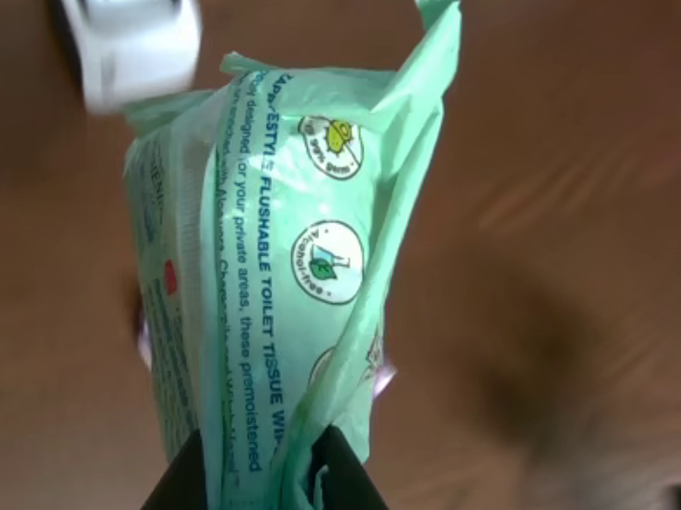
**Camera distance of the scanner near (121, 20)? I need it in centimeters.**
37.0 cm

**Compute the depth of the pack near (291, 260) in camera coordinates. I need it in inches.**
3.6 in

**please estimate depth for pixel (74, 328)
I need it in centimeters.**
36.0 cm

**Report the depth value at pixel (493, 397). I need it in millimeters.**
509 mm

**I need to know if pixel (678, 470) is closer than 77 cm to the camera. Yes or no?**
Yes

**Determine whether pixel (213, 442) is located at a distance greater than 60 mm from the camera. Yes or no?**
Yes

